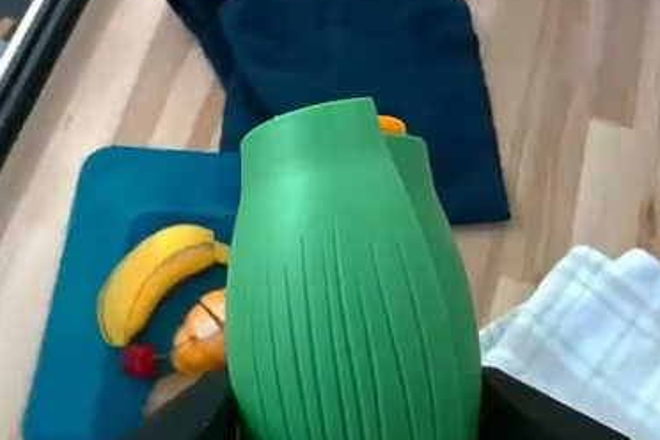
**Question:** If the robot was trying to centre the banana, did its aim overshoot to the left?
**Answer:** no

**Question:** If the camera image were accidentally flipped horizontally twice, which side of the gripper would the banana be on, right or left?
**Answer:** left

